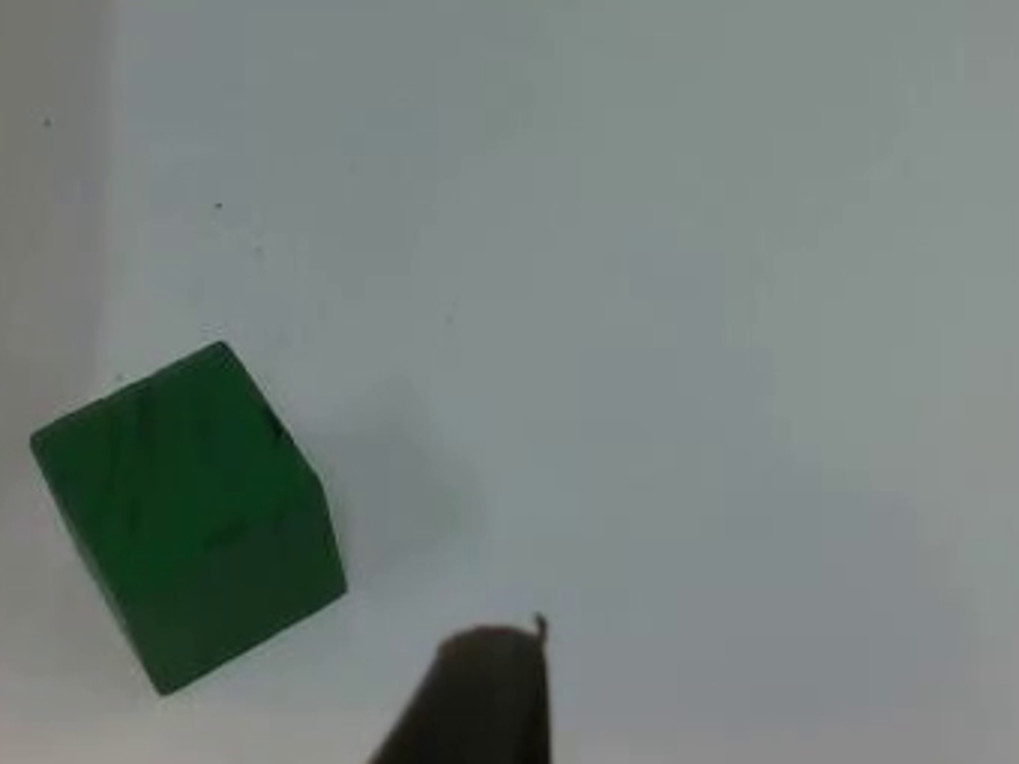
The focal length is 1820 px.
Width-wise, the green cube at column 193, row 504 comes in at 1.9 in.
